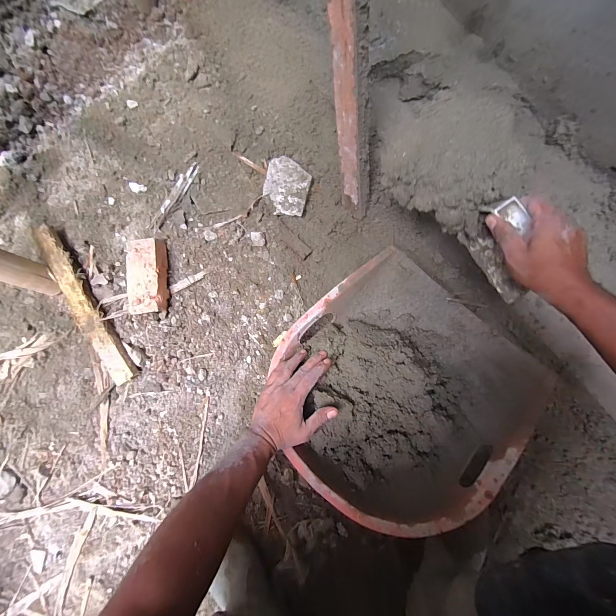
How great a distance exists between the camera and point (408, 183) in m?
0.440

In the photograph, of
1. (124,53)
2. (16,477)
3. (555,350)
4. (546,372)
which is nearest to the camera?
(546,372)

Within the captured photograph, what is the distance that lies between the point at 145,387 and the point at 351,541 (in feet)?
1.789

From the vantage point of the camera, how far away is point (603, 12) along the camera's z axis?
1.398 feet

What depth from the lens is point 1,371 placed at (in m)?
0.645

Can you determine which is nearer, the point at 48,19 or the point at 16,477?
the point at 16,477

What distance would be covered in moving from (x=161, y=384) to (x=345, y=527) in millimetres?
493

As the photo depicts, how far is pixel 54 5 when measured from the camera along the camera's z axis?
724 millimetres

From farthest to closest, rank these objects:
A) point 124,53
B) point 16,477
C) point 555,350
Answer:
point 124,53, point 16,477, point 555,350

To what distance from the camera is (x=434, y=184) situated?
419mm

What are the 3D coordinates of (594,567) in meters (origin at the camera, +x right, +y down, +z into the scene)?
(0.245, 0.222, 0.240)

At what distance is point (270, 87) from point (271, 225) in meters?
0.340

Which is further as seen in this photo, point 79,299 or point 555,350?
point 79,299

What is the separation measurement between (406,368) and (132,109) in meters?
0.866

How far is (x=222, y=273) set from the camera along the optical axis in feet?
2.164

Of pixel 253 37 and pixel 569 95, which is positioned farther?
pixel 253 37

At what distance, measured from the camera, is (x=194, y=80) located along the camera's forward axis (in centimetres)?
68.5

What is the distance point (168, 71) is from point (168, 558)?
3.142ft

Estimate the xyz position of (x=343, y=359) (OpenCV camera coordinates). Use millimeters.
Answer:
(68, 97, 529)

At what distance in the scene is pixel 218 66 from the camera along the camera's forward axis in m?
0.694

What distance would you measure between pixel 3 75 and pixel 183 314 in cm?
81.3

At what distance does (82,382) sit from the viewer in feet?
2.105

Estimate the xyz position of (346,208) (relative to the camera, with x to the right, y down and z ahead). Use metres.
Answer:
(0.086, -0.223, 0.633)
